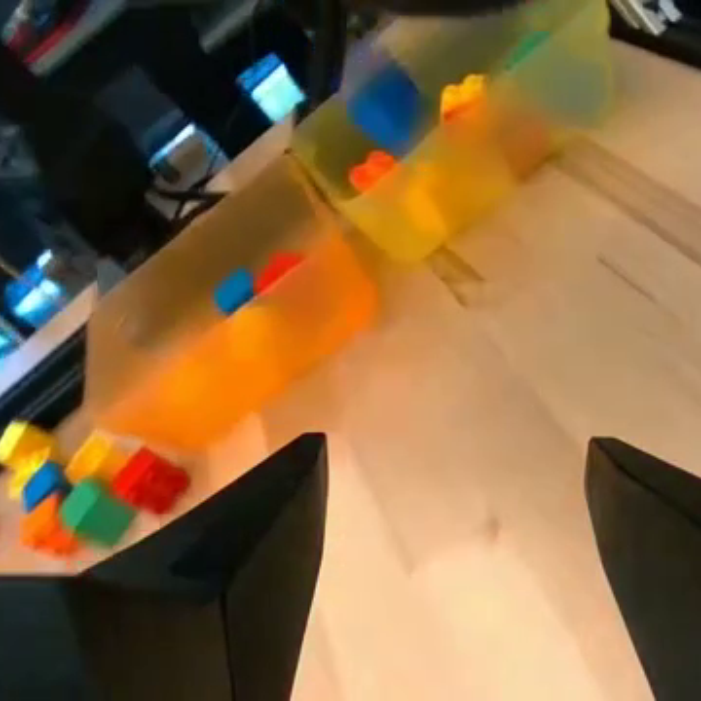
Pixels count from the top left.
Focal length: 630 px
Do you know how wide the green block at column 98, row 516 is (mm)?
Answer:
40 mm
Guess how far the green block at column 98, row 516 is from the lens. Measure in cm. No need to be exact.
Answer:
39 cm
